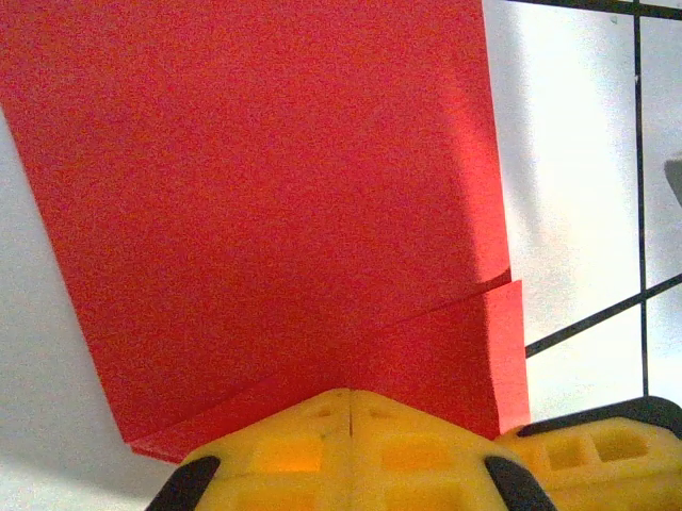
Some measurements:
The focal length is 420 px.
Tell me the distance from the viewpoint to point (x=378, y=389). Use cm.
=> The camera is separated from point (x=378, y=389) by 9.9 centimeters.
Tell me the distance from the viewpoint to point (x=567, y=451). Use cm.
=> The camera is separated from point (x=567, y=451) by 10.3 centimeters.
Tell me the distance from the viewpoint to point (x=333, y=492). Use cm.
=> The camera is separated from point (x=333, y=492) by 5.6 centimeters.
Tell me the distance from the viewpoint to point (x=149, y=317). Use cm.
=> The camera is separated from point (x=149, y=317) by 7.4 centimeters.
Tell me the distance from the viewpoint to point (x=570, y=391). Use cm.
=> The camera is separated from point (x=570, y=391) by 13.8 centimeters.
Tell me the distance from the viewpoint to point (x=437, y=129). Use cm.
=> The camera is separated from point (x=437, y=129) by 10.1 centimeters.
